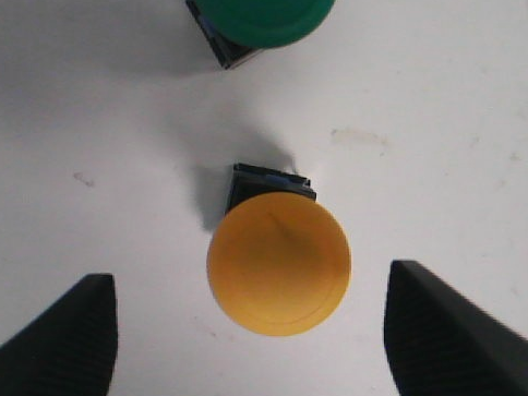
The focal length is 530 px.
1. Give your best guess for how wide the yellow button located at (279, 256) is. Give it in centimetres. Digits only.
3.7
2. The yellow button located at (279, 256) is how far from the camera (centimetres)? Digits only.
13.8
